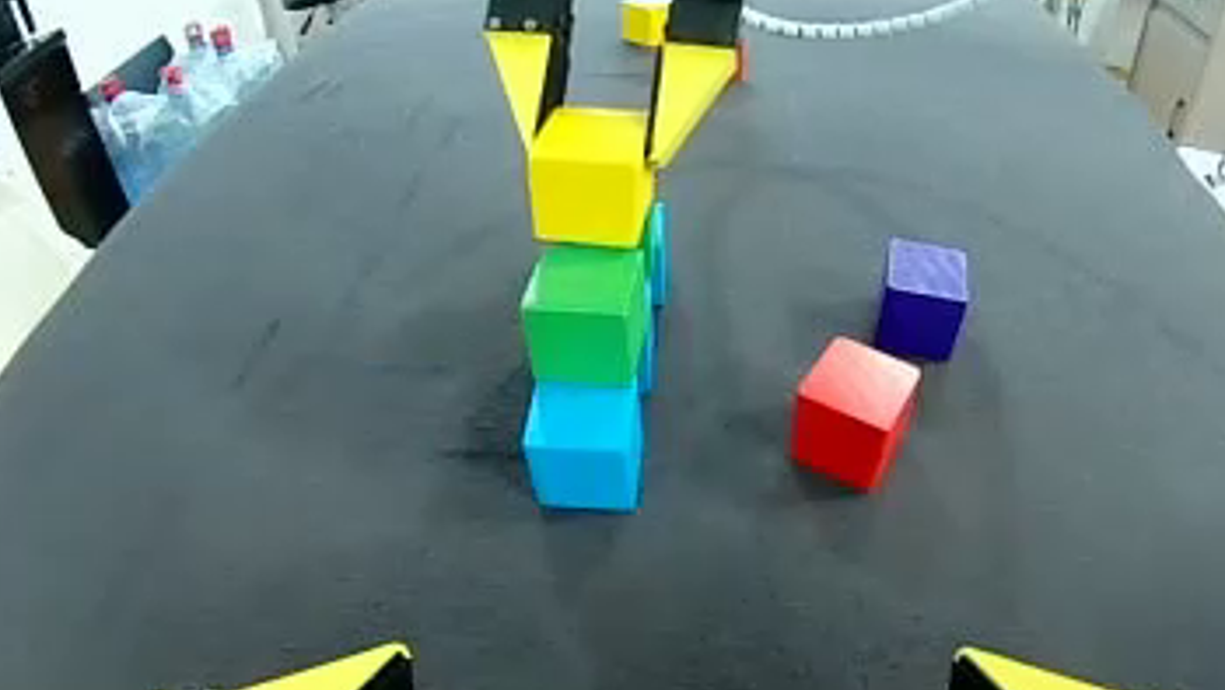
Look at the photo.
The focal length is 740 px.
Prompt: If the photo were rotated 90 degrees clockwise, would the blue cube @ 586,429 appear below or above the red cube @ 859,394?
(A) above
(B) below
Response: (A)

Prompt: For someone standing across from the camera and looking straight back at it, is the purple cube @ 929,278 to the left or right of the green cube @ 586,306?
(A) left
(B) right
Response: (A)

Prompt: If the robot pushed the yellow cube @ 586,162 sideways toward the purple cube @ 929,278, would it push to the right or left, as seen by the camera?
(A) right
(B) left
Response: (A)

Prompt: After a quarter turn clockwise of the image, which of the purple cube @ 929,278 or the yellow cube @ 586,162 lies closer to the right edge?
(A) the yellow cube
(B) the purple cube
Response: (A)

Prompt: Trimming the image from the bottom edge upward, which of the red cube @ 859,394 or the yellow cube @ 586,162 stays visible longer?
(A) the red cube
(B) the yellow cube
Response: (B)

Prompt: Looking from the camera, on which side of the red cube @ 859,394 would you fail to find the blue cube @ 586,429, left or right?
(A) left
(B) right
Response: (B)

